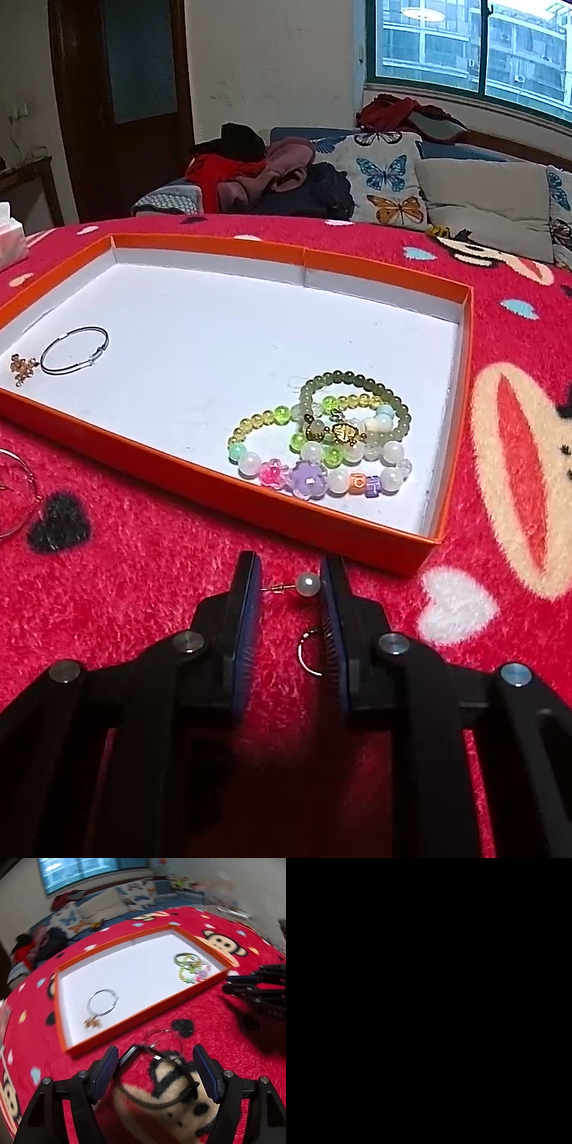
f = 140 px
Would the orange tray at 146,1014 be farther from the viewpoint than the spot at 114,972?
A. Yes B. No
B

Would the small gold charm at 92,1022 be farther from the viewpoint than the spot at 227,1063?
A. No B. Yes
B

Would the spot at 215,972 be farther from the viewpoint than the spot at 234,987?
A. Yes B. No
A

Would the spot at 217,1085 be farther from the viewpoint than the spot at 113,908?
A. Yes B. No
B

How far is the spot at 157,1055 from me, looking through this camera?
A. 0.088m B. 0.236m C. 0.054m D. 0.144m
D

